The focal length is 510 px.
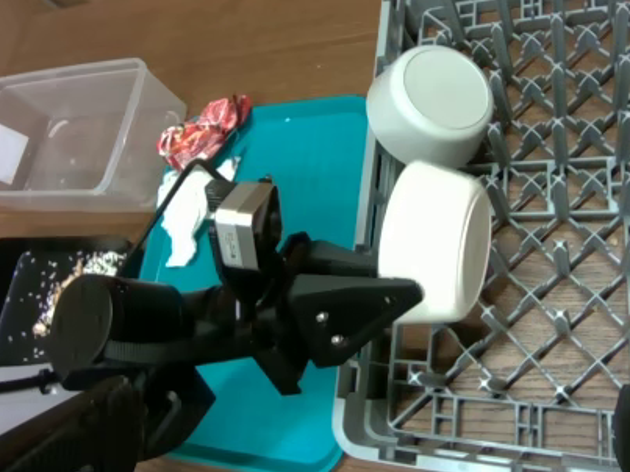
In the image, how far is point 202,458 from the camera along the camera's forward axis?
53.4cm

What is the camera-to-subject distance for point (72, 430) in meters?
0.081

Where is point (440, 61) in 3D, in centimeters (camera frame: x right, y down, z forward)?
(11.0, -15.3, 43.0)

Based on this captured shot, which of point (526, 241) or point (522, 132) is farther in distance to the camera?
point (522, 132)

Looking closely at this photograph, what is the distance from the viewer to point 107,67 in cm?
68.3

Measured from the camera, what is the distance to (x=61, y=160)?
32.31 inches

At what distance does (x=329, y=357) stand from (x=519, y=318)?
191 millimetres

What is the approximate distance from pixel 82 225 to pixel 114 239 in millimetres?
77

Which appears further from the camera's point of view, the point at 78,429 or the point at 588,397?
the point at 588,397

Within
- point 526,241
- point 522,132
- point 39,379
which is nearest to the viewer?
point 39,379

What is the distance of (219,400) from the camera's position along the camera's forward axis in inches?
21.99

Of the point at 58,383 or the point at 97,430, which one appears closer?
the point at 97,430

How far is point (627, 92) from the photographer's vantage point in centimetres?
42.0

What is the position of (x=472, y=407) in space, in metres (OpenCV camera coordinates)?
(0.135, 0.146, 0.424)

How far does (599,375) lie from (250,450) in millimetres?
338

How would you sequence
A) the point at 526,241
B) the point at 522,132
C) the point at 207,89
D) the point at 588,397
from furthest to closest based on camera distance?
the point at 207,89 → the point at 522,132 → the point at 526,241 → the point at 588,397

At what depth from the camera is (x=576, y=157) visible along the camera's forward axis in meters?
0.448

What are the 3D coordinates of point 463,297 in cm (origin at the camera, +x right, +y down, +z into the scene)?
(9.5, 3.9, 31.7)

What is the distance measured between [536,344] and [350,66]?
392 mm

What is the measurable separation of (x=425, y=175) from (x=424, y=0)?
0.980 ft

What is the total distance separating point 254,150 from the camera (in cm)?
64.6

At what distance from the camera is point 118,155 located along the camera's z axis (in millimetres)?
617

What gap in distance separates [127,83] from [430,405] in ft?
1.821
